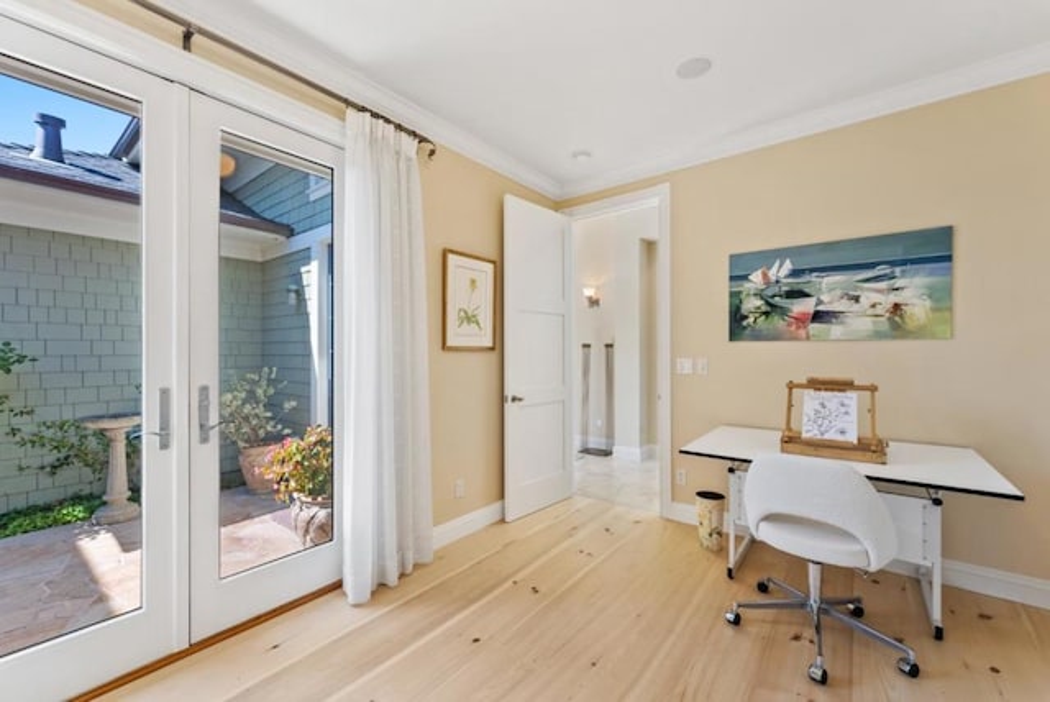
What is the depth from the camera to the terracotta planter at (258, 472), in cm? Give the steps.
Edges: (258, 444), (258, 494)
True size parallel to the image plane ≈ 23.7 cm
Size in pixels = 494 − 444 = 50 px
Focal length ≈ 470 px
Depth = focal length × true size ÷ size in pixels = 470 × 23.7 ÷ 50 = 222.8 cm
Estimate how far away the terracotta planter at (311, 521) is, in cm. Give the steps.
Edges: (306, 497), (306, 548)
True size parallel to the image plane ≈ 26.3 cm
Size in pixels = 548 − 497 = 51 px
Depth = focal length × true size ÷ size in pixels = 470 × 26.3 ÷ 51 = 242.4 cm
